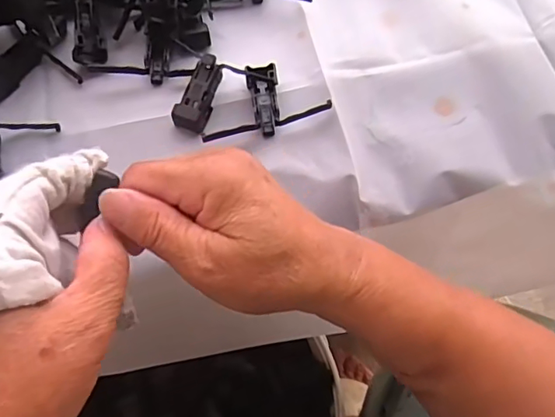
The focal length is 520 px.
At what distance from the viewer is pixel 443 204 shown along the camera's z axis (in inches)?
13.09

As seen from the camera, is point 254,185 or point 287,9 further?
point 287,9

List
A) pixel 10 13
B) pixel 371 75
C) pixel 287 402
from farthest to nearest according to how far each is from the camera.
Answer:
pixel 287 402 → pixel 371 75 → pixel 10 13

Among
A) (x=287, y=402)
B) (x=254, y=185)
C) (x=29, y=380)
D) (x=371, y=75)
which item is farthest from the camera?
(x=287, y=402)

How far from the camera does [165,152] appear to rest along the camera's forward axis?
334 mm

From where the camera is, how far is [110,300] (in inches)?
8.37

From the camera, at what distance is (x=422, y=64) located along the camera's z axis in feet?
1.202

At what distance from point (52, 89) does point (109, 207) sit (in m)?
0.165

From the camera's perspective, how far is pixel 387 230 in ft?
1.074

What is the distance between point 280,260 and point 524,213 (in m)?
0.192

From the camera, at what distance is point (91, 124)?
342mm

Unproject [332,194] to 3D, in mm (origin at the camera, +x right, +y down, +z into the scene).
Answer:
(34, -8, 324)

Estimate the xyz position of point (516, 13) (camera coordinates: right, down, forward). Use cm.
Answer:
(17.4, -14.2, 38.1)

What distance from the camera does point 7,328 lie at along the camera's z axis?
0.184 meters

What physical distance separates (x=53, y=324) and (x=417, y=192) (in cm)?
22.6

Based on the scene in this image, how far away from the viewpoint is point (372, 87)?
35.6 centimetres

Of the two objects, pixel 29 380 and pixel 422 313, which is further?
pixel 422 313

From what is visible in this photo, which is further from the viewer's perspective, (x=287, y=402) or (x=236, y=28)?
(x=287, y=402)

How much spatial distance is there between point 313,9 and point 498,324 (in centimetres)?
24.2

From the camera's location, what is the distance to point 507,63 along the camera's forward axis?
0.361 m

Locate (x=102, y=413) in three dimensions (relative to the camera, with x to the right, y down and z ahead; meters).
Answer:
(-0.144, 0.168, 0.429)

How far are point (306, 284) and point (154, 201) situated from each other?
7.6cm
